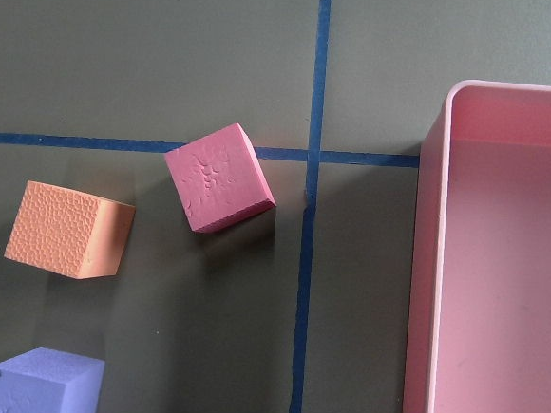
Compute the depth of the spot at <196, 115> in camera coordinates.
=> Approx. 0.383 meters
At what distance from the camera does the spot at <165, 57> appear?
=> Approx. 0.390 meters
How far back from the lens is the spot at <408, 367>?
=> Approx. 0.338 meters
